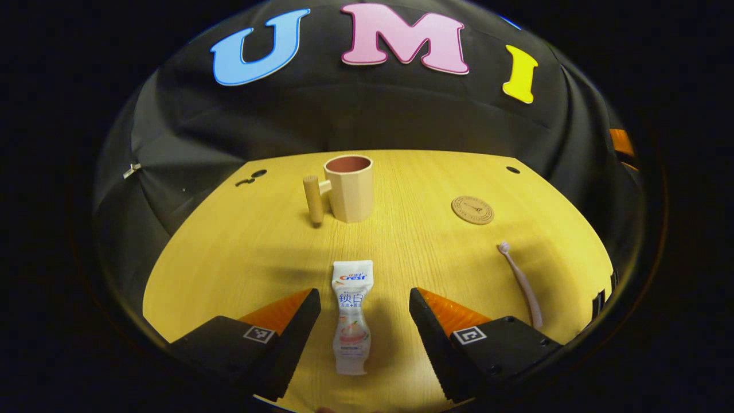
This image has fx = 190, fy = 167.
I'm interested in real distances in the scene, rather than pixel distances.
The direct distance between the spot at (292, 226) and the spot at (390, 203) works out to 185 millimetres.
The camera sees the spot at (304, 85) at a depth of 362 millimetres.
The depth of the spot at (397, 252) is 251 millimetres.
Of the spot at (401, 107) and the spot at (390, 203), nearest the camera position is the spot at (390, 203).
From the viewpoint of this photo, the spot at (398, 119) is 467 millimetres away.
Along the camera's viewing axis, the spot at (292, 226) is 304 millimetres out.
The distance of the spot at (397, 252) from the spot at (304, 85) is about 510 millimetres.
